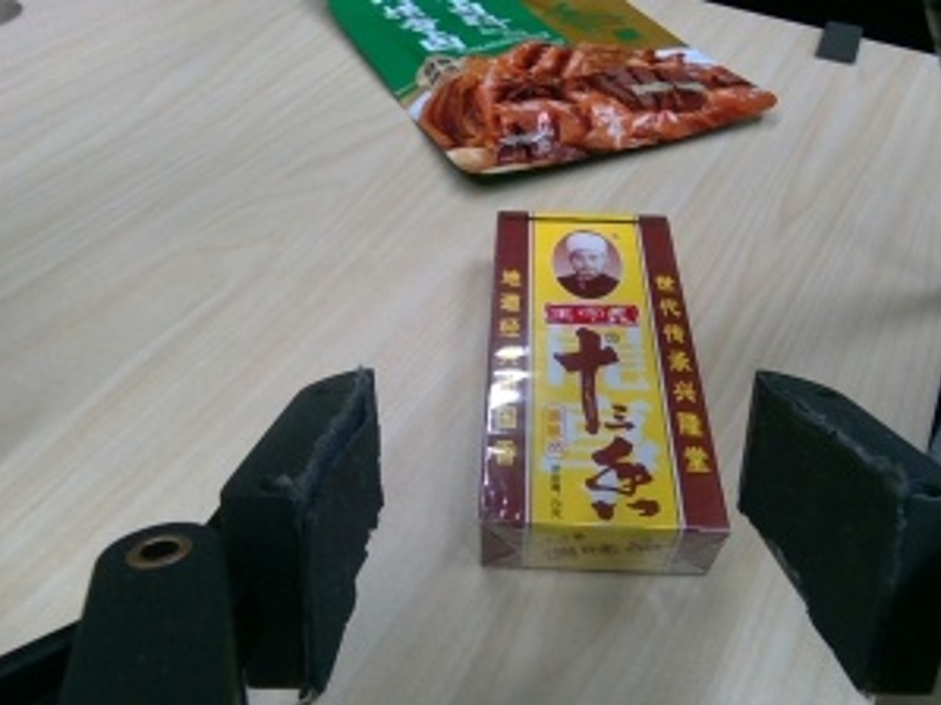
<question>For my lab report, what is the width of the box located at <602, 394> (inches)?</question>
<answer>2.2</answer>
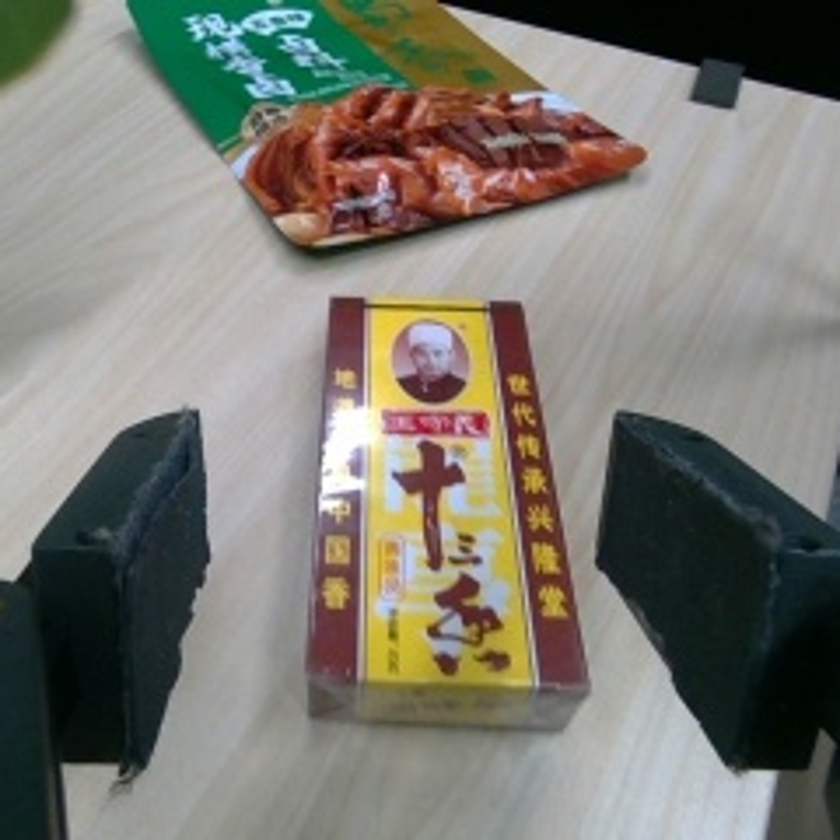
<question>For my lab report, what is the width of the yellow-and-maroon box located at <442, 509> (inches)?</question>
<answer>2.2</answer>
